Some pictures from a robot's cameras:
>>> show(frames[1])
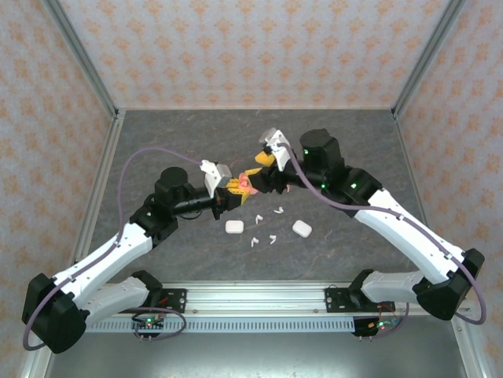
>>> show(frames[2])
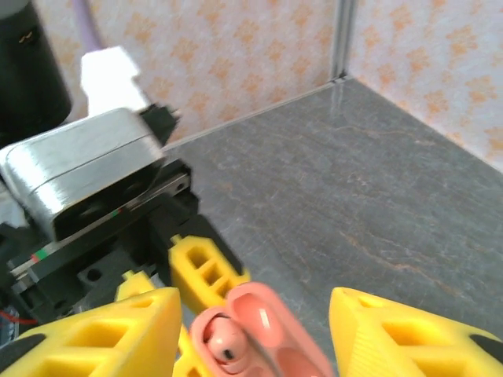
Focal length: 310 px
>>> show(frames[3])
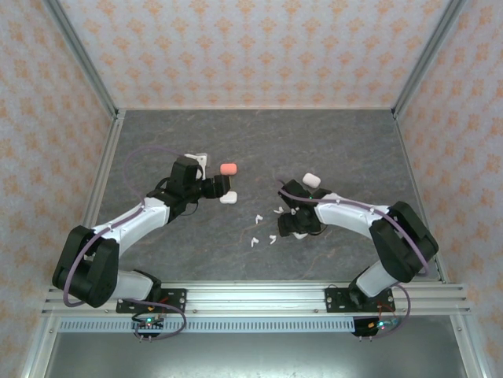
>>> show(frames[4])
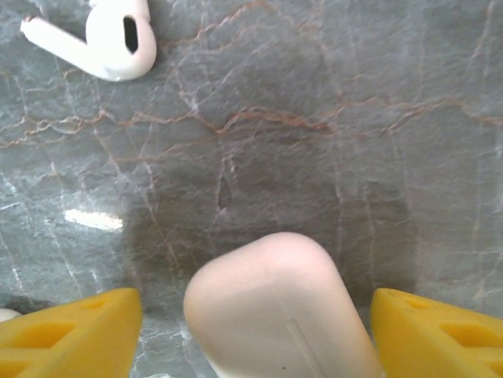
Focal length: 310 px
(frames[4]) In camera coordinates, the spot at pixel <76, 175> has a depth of 90 mm.
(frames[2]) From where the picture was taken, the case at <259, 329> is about 132 mm away.
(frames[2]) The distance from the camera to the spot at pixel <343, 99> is 733 mm.
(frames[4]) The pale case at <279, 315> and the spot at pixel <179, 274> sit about 37 mm from each other.
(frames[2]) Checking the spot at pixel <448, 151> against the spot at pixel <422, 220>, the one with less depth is the spot at pixel <422, 220>.
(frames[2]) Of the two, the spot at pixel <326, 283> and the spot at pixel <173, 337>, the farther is the spot at pixel <326, 283>.
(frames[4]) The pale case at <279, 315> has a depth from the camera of 76 mm.
